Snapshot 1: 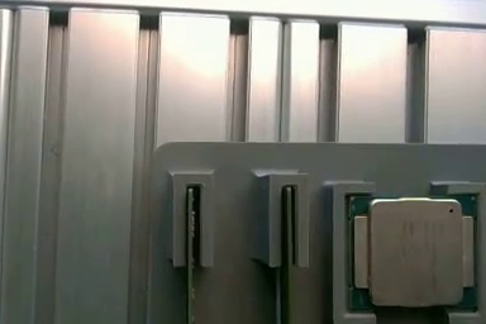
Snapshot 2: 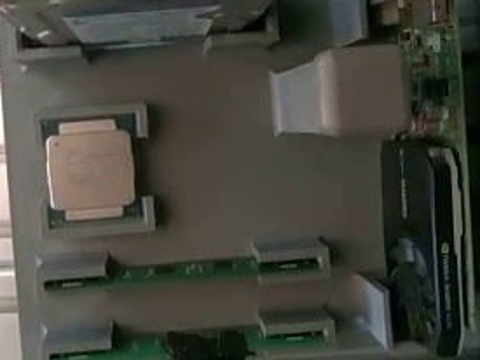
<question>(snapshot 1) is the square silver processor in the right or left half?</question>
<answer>Right</answer>
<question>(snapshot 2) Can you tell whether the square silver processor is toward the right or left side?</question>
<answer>Left</answer>
